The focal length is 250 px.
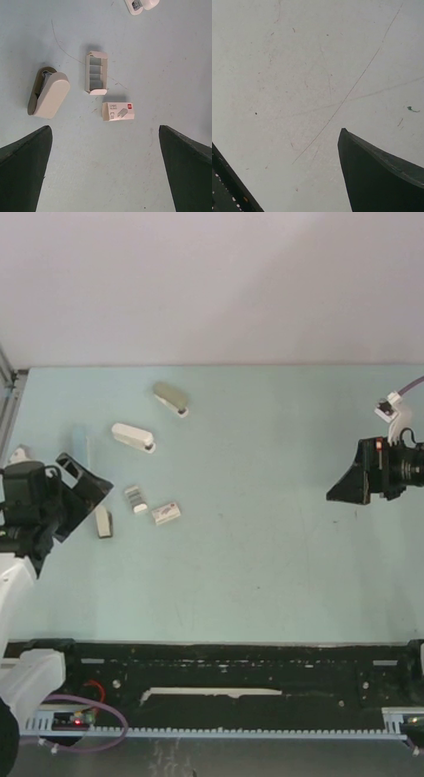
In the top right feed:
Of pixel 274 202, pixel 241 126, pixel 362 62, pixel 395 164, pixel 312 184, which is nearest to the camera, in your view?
pixel 395 164

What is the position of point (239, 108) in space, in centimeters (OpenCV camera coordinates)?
(-13.1, 0.4, 40.5)

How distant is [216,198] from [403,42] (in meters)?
0.378

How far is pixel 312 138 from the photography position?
0.348 meters

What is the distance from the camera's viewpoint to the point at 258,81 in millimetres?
389

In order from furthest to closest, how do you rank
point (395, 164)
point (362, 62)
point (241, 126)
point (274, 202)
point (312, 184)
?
point (241, 126)
point (274, 202)
point (312, 184)
point (362, 62)
point (395, 164)

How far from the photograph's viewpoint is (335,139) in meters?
0.334

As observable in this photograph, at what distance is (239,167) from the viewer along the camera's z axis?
403 mm

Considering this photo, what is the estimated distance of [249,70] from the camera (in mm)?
397

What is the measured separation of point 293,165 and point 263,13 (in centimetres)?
23.6

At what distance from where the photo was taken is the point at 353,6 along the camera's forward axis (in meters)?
0.327

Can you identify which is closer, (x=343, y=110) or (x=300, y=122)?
(x=343, y=110)

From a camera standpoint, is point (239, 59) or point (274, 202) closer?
point (274, 202)

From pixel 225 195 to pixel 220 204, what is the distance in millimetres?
19

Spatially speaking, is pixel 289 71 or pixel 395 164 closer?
pixel 395 164

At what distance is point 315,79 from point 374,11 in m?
0.108

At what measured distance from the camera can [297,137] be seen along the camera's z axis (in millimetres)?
358

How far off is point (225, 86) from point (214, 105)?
0.044 metres

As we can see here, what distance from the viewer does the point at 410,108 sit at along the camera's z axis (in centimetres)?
29.9

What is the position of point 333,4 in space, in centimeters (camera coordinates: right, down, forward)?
(1.9, -13.2, 33.8)

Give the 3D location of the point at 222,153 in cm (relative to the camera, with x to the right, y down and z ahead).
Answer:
(-16.7, 8.3, 42.0)

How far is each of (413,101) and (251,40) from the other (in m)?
0.252

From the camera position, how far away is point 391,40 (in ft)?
1.011
